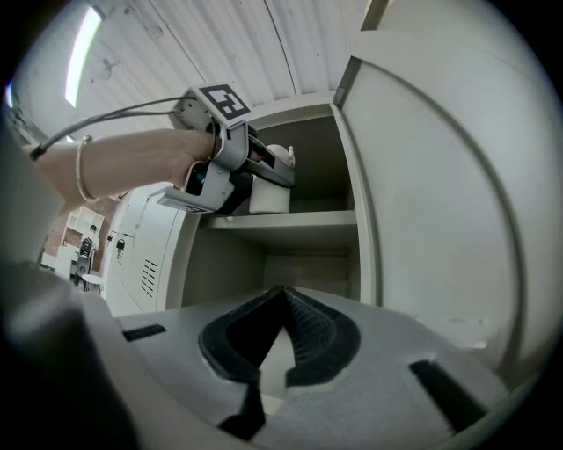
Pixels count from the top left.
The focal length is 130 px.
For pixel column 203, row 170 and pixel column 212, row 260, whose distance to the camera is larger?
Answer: pixel column 212, row 260
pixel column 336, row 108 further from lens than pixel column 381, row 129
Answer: Yes
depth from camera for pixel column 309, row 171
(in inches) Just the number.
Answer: 14.9
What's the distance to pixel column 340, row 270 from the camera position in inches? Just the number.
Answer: 17.5
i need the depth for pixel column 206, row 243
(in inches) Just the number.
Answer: 9.6
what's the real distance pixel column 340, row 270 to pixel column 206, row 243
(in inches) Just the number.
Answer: 17.2
